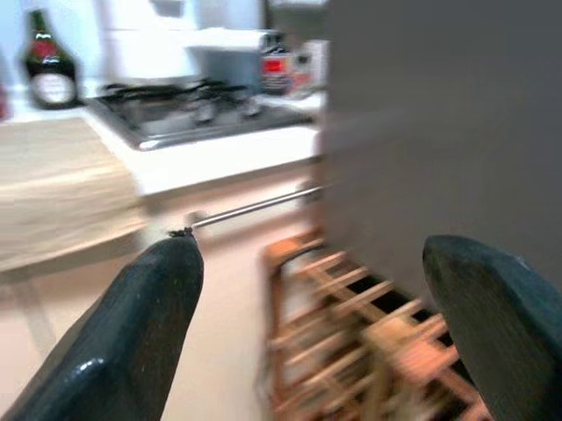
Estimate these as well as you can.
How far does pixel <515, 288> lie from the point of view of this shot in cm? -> That's 6.6 cm.
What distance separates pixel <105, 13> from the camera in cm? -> Depth: 62.0 cm.
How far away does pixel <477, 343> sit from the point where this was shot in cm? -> Depth: 7.7 cm.
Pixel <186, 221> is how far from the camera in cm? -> It's about 45.4 cm away.
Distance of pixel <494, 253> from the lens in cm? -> About 7.7 cm from the camera.
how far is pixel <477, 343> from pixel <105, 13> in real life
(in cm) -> Somewhere around 74.8 cm.
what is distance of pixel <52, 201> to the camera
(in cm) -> It's 33.7 cm away.
